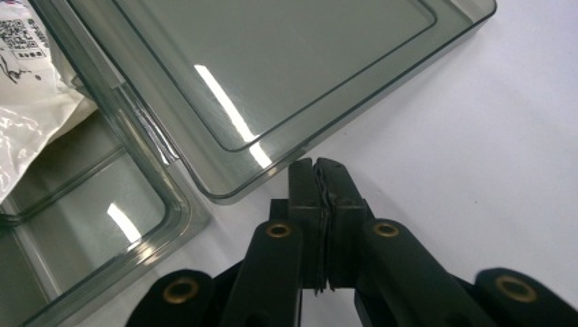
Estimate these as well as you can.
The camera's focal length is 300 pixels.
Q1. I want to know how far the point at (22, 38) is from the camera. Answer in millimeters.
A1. The point at (22, 38) sits about 117 mm away.

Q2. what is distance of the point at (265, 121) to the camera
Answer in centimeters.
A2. Its depth is about 12.3 cm.

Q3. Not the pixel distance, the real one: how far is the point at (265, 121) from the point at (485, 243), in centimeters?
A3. Around 9.6 cm.

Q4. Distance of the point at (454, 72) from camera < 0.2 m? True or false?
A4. true

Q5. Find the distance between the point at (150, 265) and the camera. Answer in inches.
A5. Roughly 4.4 in from the viewpoint.

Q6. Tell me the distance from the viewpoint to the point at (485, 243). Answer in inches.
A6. It's about 4.3 in away.

